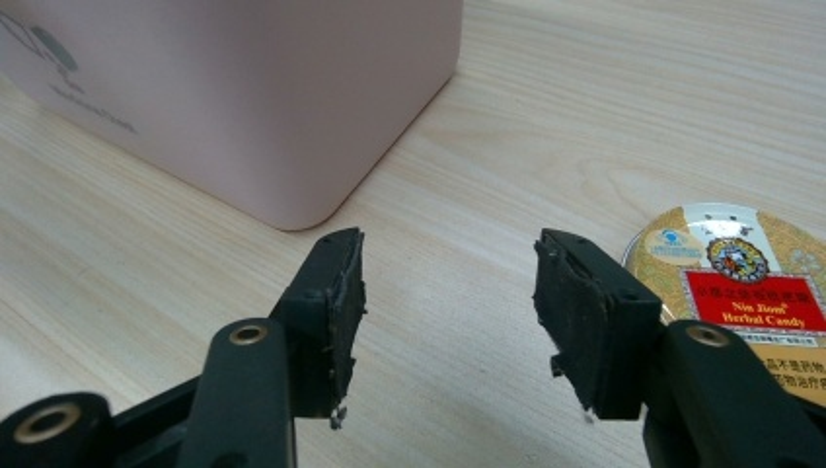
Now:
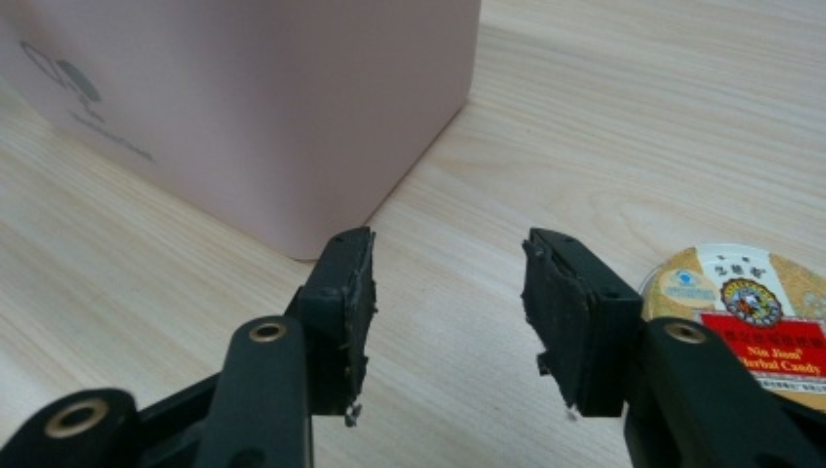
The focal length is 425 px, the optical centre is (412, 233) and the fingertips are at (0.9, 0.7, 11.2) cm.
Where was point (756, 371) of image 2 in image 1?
[741, 326]
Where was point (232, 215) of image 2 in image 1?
[217, 186]
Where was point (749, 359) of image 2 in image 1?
[733, 315]
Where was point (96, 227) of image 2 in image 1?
[82, 203]
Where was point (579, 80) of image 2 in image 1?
[570, 50]
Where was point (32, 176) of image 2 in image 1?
[18, 155]
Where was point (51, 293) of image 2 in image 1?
[38, 267]
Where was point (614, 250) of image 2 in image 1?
[602, 215]
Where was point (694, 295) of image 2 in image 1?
[680, 253]
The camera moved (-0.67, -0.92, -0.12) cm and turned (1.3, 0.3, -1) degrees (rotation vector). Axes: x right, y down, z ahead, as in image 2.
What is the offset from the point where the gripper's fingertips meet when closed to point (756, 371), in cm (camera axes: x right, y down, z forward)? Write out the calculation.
Match in image 1: (741, 326)
Lens distortion: small
Corrected for the turn = (741, 326) rotated by (-1.3, -0.3, 1) degrees = (737, 341)
Parallax in y = 341 − 371 = -30 px
Pixels from centre = 341 − 233 = 108 px
Depth = (focal length × move down − pixels from centre × move ahead) ÷ parallax = (425 × (-0.92) − 108 × (-0.12)) ÷ (-30) = (-391 − (-12.96)) ÷ (-30) = -378.04 ÷ (-30) = 12.6 cm
Right of the camera = (x − centre x) × depth ÷ focal length = (756 − 412) × 12.6 ÷ 425 = 10.2 cm
Down from the camera = (y − centre y) × depth ÷ focal length = (371 − 233) × 12.6 ÷ 425 = 4.1 cm
Offset = (right, down, depth) − fingertips = (10.2, 4.1, 12.6) − (0.9, 0.7, 11.2) = (9.3, 3.4, 1.4) cm
If I closed now, would that point be between the fingertips? no
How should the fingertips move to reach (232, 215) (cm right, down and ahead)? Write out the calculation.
Match in image 1: (217, 186)
Lens distortion: small
Corrected for the turn = (217, 186) rotated by (-1.3, -0.3, 1) degrees = (216, 192)
Parallax in y = 192 − 215 = -23 px
Pixels from centre = 192 − 233 = -41 px
Depth = (focal length × move down − pixels from centre × move ahead) ÷ parallax = (425 × (-0.92) − (-41) × (-0.12)) ÷ (-23) = (-391 − 4.92) ÷ (-23) = -395.92 ÷ (-23) = 17.2 cm
Right of the camera = (x − centre x) × depth ÷ focal length = (232 − 412) × 17.2 ÷ 425 = -7.3 cm
Down from the camera = (y − centre y) × depth ÷ focal length = (215 − 233) × 17.2 ÷ 425 = -0.7 cm
Offset = (right, down, depth) − fingertips = (-7.3, -0.7, 17.2) − (0.9, 0.7, 11.2) = (-8.2, -1.4, 6.0) cm
If I closed now, would that point be between the fingertips? no
